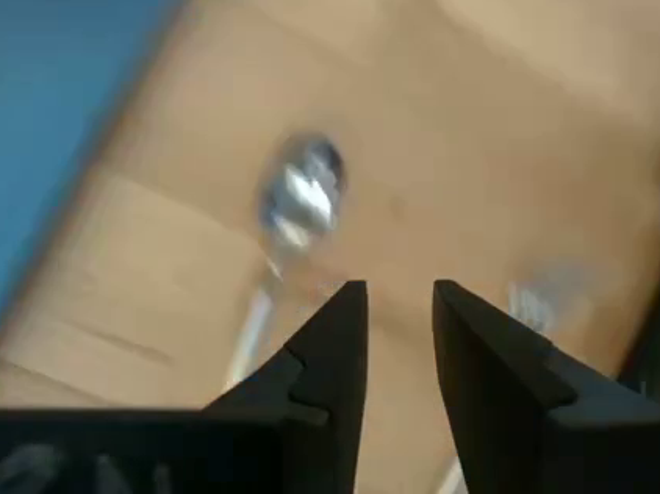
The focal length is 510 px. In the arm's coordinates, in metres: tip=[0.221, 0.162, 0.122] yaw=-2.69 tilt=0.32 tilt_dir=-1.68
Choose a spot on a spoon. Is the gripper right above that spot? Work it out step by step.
Spoon: pixel (301, 199)
Where the gripper would land: (329, 225)
Offset right in the image ≈ -0.014 m
Offset up in the image ≈ 0.013 m
Image right, in the arm's axes = (cos(yaw), sin(yaw)) = (cos(-2.69), sin(-2.69)) = (-0.900, -0.436)
Image up, in the arm's axes = (-sin(yaw), cos(yaw)) = (0.436, -0.900)
Move = offset right · image right + offset up · image up = -0.014 · (-0.900, -0.436) + 0.013 · (0.436, -0.900) = (0.018, -0.006) m
Target = tip + move = (0.221, 0.162) + (0.018, -0.006) = (0.239, 0.156) m
Distance to move = √(0.018² + (-0.006)²) = 0.019 m
Lined up (within 0.02 m)? 0.019 < 0.02, so yes
